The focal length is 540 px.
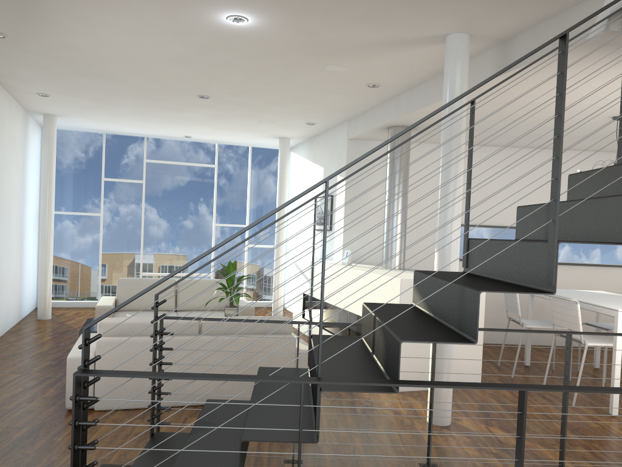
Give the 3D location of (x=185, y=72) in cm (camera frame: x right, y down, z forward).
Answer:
(-101, -141, 433)

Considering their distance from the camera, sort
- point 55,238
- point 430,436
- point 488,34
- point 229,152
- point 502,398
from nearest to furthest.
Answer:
point 430,436 → point 488,34 → point 502,398 → point 55,238 → point 229,152

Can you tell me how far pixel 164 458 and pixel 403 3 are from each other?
2546 mm

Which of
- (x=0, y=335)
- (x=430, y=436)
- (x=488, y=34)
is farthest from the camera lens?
(x=0, y=335)

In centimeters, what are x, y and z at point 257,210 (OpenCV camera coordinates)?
(-81, -57, 816)

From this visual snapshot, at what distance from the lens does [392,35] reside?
11.0 feet

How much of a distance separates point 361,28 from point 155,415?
2.46 meters

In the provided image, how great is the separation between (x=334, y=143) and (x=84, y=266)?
3886 mm

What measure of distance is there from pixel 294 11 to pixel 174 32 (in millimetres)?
889

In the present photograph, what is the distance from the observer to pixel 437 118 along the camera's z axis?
15.4ft

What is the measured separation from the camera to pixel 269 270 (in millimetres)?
8258

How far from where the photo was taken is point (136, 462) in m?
2.26

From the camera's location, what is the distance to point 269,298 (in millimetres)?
8274

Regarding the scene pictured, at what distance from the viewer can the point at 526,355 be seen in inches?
197

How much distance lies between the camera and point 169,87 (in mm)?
4848

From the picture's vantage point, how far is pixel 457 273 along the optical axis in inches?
99.0

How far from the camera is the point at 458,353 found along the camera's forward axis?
4.17 meters

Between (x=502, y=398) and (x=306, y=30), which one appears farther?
(x=502, y=398)

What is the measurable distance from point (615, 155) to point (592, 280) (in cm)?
142

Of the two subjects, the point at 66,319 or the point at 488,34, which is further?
the point at 66,319

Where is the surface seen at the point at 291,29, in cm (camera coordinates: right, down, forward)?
(-12, -134, 332)

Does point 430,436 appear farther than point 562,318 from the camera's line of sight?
No

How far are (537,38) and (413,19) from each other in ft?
2.36
